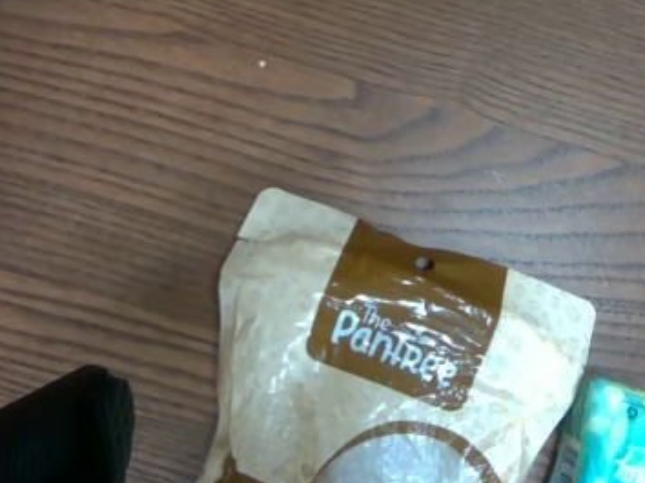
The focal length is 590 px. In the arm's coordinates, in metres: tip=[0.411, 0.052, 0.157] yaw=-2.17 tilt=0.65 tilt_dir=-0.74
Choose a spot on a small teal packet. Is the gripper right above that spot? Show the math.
Small teal packet: pixel (624, 451)
Where the gripper would land: (369, 344)
Offset right in the image ≈ 0.102 m
Offset up in the image ≈ -0.041 m
Image right, in the arm's axes = (cos(yaw), sin(yaw)) = (cos(-2.17), sin(-2.17)) = (-0.564, -0.826)
Image up, in the arm's axes = (-sin(yaw), cos(yaw)) = (0.826, -0.564)
Move = offset right · image right + offset up · image up = 0.102 · (-0.564, -0.826) + (-0.041) · (0.826, -0.564) = (-0.091, -0.061) m
New position = tip + move = (0.411, 0.052) + (-0.091, -0.061) = (0.320, -0.009) m
Distance to move = √((-0.091)² + (-0.061)²) = 0.110 m
Lined up (within 0.02 m)? 0.110 ≥ 0.02, so no
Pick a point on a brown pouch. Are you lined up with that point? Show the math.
Brown pouch: pixel (378, 383)
Where the gripper would land: (369, 344)
Offset right in the image ≈ 0.004 m
Offset up in the image ≈ -0.014 m
Image right, in the arm's axes = (cos(yaw), sin(yaw)) = (cos(-2.17), sin(-2.17)) = (-0.564, -0.826)
Image up, in the arm's axes = (-sin(yaw), cos(yaw)) = (0.826, -0.564)
Move = offset right · image right + offset up · image up = 0.004 · (-0.564, -0.826) + (-0.014) · (0.826, -0.564) = (-0.014, 0.005) m
New position = tip + move = (0.411, 0.052) + (-0.014, 0.005) = (0.397, 0.057) m
Distance to move = √((-0.014)² + 0.005²) = 0.015 m
Lined up (within 0.02 m)? 0.015 < 0.02, so yes
